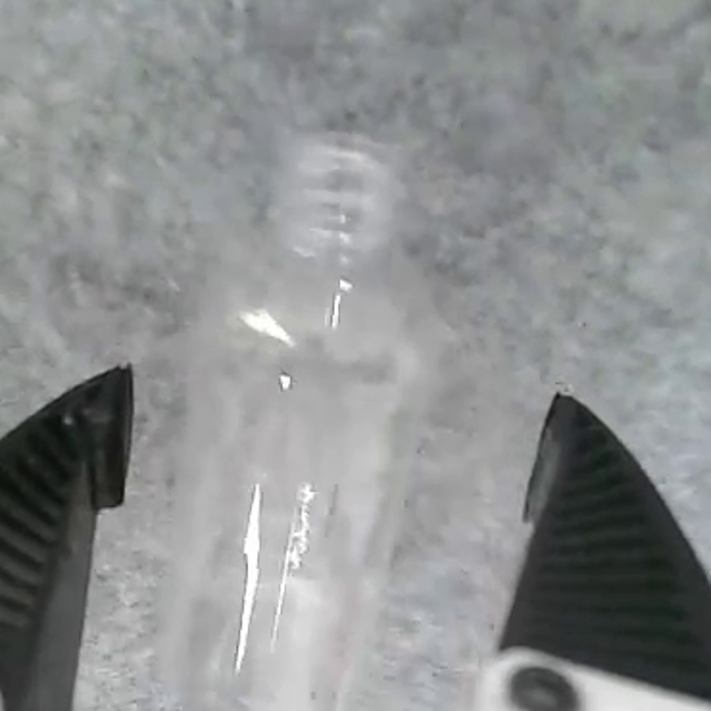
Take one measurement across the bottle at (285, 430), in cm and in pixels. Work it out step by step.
Real size ≈ 5.0 cm
Edges: (186, 404), (409, 463)
Size in the image = √((409 - 186)² + (463 - 404)²) = 231 px
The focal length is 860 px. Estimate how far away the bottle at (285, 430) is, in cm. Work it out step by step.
Depth = focal length · real size / size in the image = 860 · 5.0 / 231 = 18.6 cm
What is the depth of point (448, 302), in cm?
17.1
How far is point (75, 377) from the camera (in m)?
0.18
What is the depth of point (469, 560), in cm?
19.7
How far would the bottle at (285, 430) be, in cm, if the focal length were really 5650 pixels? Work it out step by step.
Depth = focal length · real size / size in the image = 5650 · 5.0 / 231 = 122.3 cm
